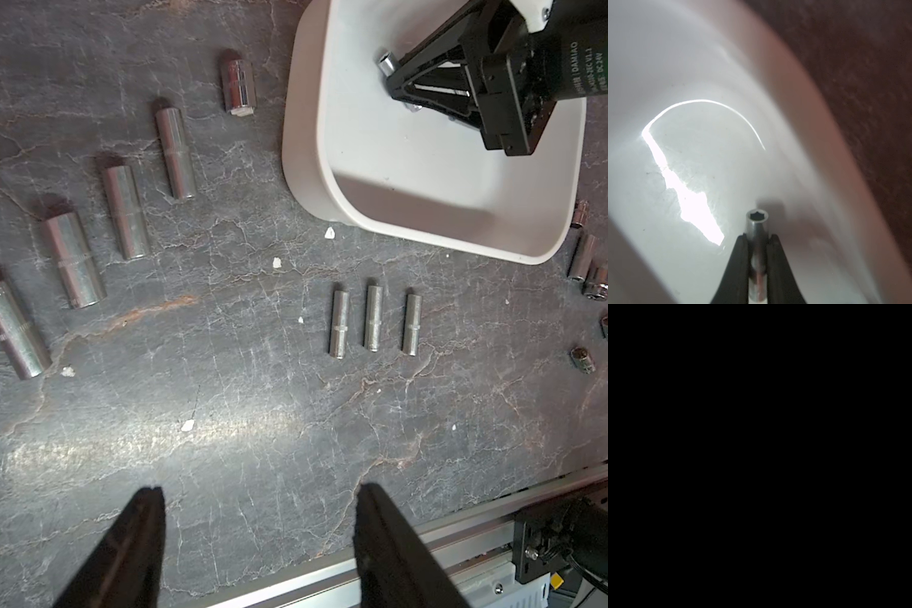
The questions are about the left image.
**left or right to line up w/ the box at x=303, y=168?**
Hmm, right.

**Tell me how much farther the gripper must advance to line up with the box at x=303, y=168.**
17.9 centimeters forward.

